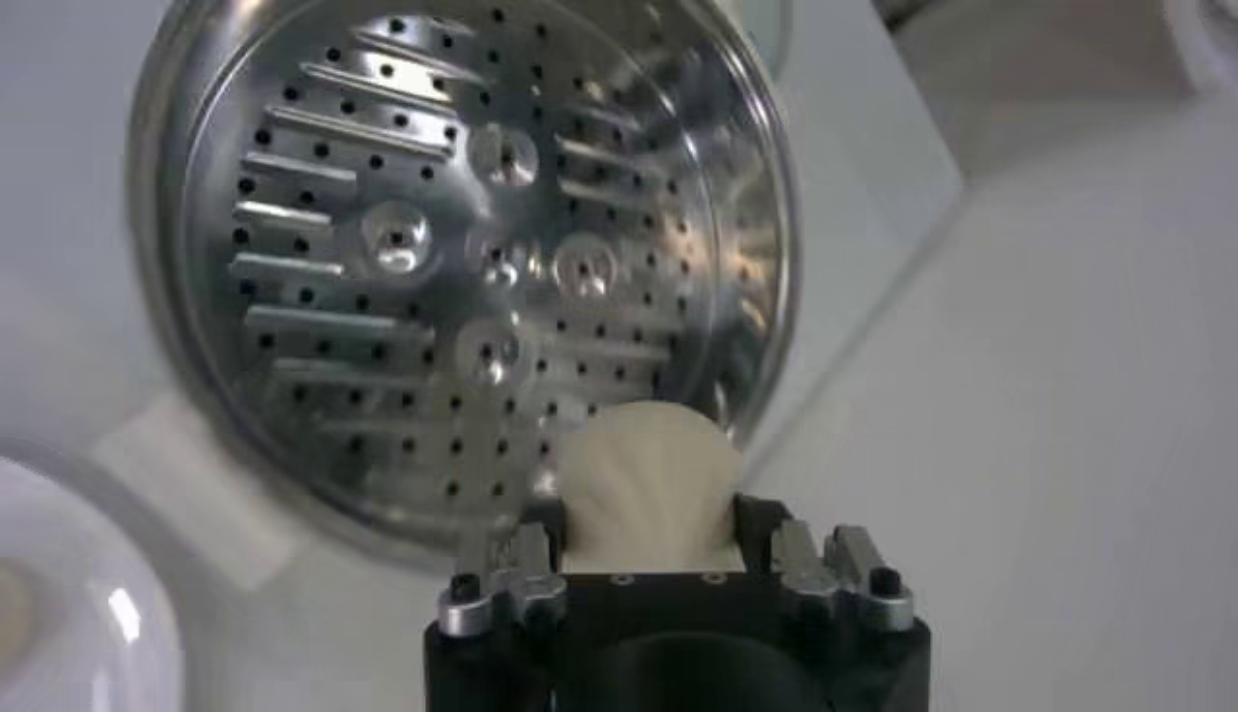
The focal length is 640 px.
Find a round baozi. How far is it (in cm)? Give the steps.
Pixel: (650, 484)
Endpoints: (561, 487), (736, 487)
Size in the image = 736 − 561 = 175 px
True size ≈ 6.2 cm
Distance = focal length × true size / size in the image = 640 × 6.2 / 175 = 22.7 cm
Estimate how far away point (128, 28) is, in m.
0.386
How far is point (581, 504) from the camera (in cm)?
22.2
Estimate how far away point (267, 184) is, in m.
0.292
